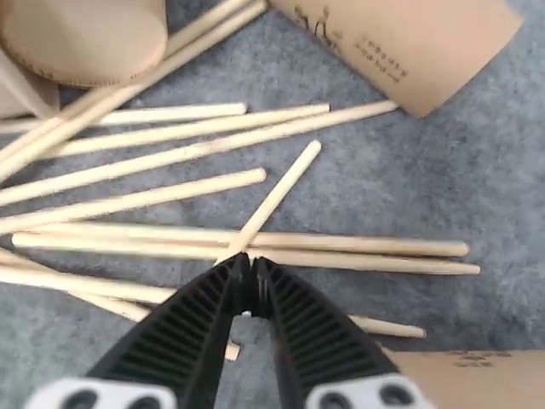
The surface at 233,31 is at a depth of 18.8 cm.
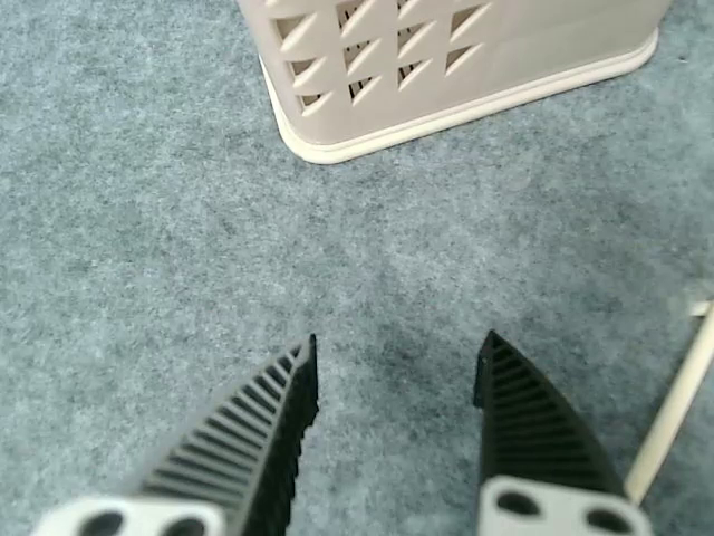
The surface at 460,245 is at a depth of 16.2 cm.
